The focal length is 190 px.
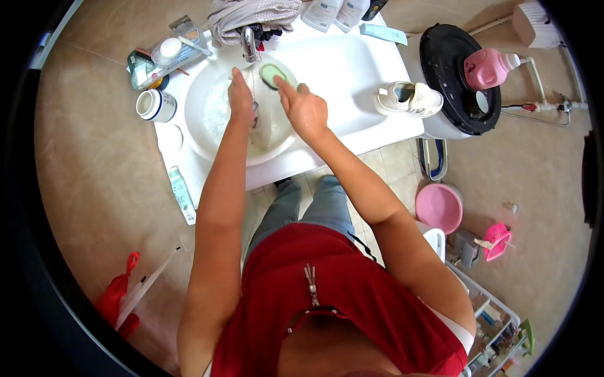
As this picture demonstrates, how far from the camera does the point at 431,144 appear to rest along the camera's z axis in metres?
1.281

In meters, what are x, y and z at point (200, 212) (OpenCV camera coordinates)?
(-0.182, 0.061, 0.308)

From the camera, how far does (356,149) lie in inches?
23.30

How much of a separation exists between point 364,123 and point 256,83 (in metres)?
0.403

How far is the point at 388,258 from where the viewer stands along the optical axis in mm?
274

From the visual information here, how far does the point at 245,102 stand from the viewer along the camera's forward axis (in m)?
0.368

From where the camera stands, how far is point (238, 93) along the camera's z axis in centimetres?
36.0

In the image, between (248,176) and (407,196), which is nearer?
(248,176)

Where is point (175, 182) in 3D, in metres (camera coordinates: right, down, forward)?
(-0.369, 0.014, 0.475)

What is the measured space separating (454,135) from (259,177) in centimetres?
84.0

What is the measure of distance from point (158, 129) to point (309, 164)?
468 mm

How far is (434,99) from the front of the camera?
0.456 m

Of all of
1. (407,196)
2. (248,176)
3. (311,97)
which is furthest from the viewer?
(407,196)

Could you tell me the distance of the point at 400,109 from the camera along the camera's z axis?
0.465m

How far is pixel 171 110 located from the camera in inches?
17.08

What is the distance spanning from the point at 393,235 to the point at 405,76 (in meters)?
0.500

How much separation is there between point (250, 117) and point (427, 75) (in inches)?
26.24

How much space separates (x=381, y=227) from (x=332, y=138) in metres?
0.193

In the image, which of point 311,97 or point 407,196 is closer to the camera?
point 311,97

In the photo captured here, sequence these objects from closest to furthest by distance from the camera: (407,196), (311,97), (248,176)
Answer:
(311,97), (248,176), (407,196)

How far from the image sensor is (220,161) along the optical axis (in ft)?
1.116

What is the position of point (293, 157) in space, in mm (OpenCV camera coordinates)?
(-25, -57, 531)
